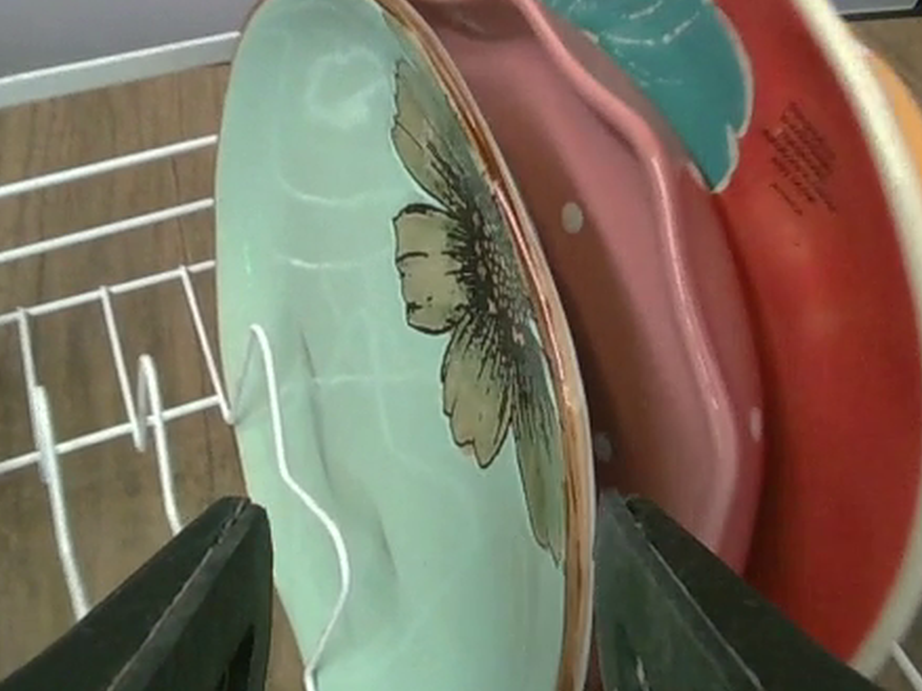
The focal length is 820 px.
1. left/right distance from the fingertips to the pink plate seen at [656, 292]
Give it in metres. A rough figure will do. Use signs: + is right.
0.04
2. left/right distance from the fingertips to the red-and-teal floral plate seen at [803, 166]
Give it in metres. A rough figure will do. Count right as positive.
0.06
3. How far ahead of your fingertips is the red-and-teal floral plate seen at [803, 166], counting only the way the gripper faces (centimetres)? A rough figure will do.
6
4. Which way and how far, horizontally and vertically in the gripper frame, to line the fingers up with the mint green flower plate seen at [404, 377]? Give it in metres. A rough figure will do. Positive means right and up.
[-0.01, -0.04]
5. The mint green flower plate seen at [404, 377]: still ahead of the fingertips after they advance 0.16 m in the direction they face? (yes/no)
no
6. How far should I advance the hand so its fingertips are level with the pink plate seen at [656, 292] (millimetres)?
51
